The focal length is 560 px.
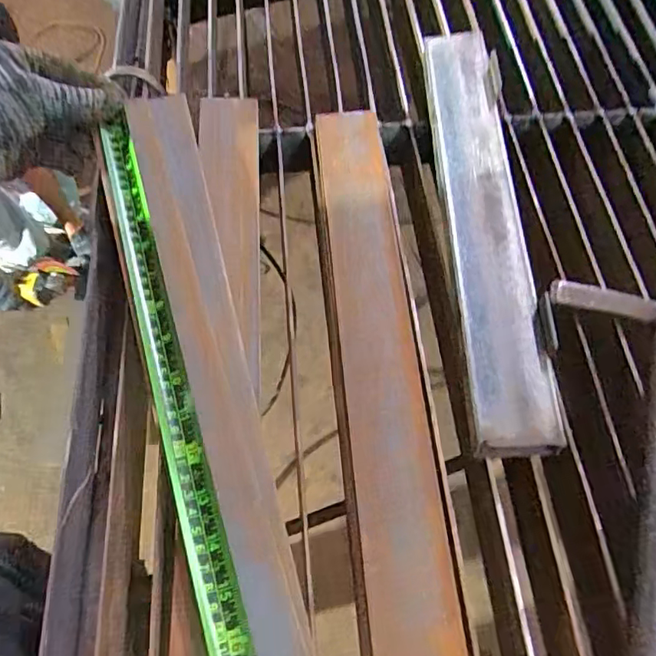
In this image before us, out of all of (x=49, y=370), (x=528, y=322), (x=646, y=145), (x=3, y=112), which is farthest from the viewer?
(x=49, y=370)

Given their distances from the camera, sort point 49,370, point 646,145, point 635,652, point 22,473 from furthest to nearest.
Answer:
point 49,370 > point 22,473 > point 646,145 > point 635,652

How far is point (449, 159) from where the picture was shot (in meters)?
0.425

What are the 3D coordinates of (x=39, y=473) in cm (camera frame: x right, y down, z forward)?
(-74.8, 37.8, 141.4)

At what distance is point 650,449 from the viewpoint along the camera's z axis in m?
0.341

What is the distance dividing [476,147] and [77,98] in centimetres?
30.5

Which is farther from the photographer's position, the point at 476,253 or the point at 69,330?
the point at 69,330

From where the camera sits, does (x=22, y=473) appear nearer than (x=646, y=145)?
No

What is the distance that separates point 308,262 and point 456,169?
1436 mm

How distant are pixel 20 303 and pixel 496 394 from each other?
4.375 feet

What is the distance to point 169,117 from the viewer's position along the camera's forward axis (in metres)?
0.451

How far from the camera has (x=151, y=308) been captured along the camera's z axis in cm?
36.8

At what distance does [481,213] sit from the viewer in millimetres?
407

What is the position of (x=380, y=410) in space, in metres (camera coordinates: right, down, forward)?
(0.033, 0.052, 0.352)

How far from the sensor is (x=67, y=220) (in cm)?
159.7

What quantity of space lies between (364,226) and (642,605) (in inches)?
11.30

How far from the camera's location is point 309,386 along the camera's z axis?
1.602m

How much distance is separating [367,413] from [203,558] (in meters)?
0.129

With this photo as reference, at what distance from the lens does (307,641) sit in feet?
0.934

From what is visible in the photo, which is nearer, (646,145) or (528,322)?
(528,322)

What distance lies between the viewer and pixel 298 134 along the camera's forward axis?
1.591ft

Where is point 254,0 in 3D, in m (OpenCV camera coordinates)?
(-0.100, -0.444, 0.768)

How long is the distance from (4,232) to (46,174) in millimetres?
196
